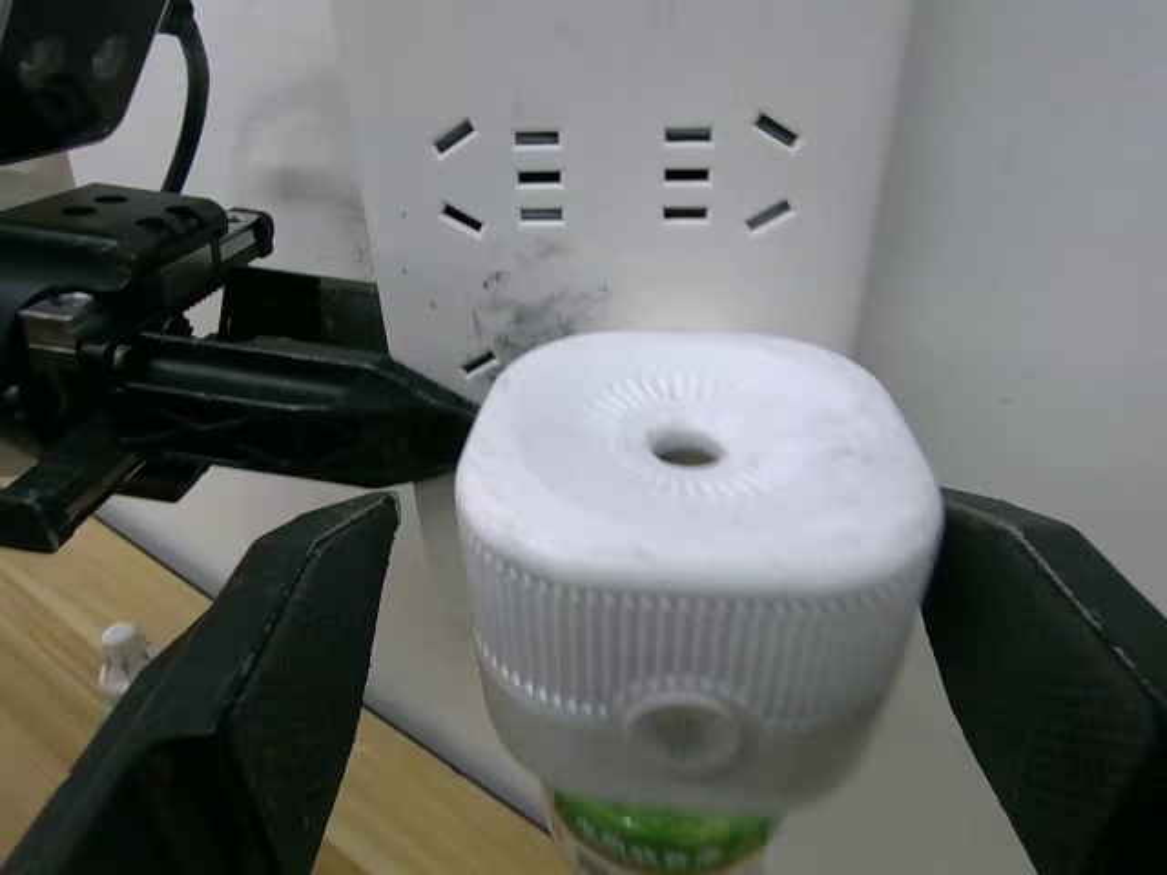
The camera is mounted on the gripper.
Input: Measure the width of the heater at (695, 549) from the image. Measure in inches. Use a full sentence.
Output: The breadth of the heater at (695, 549) is about 2.0in.
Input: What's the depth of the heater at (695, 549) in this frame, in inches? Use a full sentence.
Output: The estimated depth of the heater at (695, 549) from the camera is 2.8in.
